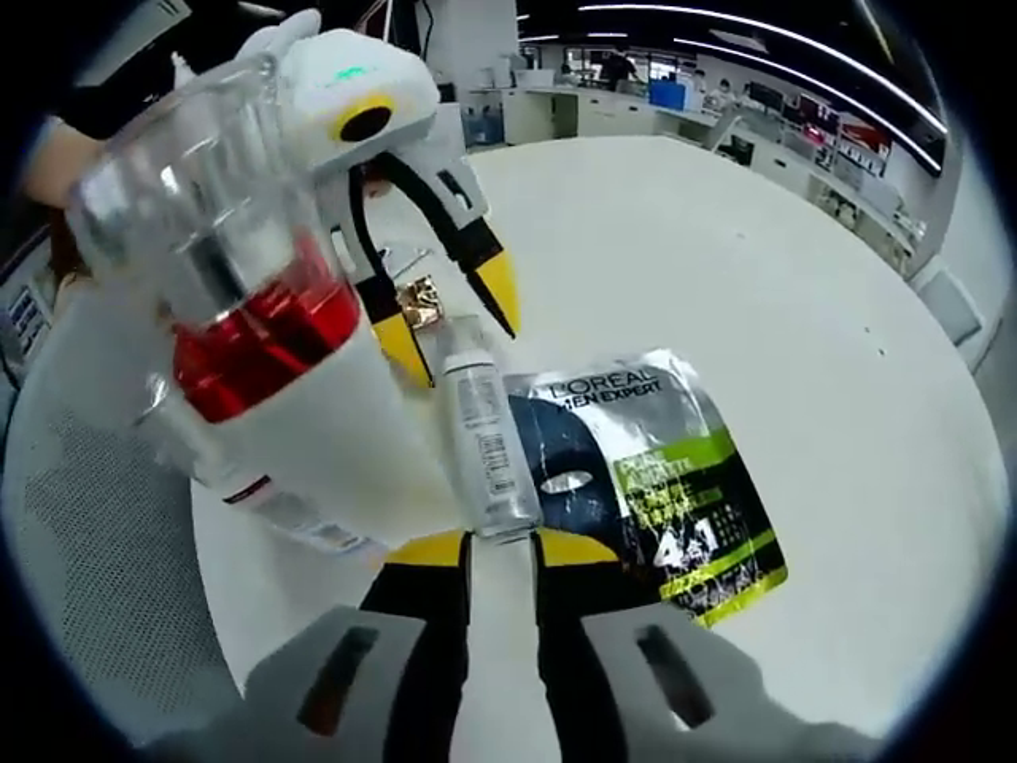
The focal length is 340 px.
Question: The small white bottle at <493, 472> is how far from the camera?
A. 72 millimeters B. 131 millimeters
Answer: B. 131 millimeters

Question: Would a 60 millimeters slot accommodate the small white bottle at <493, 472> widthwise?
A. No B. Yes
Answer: B. Yes

